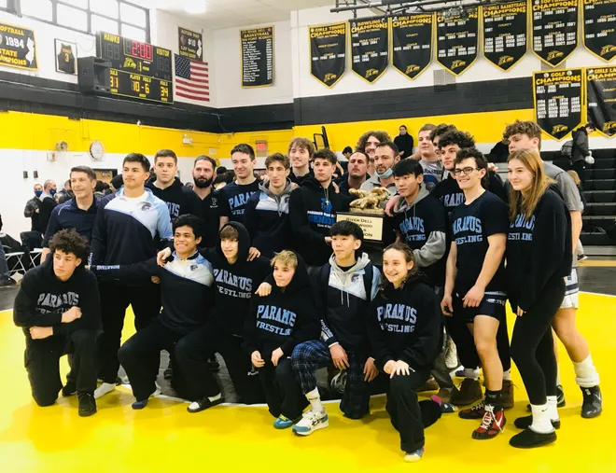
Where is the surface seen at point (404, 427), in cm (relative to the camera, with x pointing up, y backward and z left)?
(-109, -314, -55)

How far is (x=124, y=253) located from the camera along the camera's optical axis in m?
4.14

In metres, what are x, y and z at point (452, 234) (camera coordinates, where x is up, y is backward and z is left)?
(0.01, -3.71, -0.97)

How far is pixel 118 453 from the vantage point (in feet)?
10.7

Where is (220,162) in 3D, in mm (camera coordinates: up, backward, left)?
(2522, -18906, 2985)

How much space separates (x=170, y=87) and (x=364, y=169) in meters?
12.8

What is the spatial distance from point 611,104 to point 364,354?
39.5 ft

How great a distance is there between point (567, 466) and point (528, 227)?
1.31 m

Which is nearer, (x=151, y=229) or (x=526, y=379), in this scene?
(x=526, y=379)

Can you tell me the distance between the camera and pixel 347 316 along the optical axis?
3.72m

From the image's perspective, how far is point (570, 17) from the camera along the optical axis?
13.0 m

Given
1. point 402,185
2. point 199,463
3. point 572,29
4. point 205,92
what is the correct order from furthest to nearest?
point 205,92 > point 572,29 > point 402,185 > point 199,463

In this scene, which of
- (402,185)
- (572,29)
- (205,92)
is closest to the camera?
(402,185)

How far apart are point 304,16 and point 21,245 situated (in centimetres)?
975

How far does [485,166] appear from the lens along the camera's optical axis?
136 inches

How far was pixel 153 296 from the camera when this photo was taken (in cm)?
441

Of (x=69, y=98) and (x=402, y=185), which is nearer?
(x=402, y=185)

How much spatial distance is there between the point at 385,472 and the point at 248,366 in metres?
1.46

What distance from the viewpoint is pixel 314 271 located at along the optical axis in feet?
13.8

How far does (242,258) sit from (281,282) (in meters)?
0.43

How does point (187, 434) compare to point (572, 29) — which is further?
point (572, 29)

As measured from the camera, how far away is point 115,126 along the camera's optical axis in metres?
14.7

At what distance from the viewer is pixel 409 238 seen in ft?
12.8
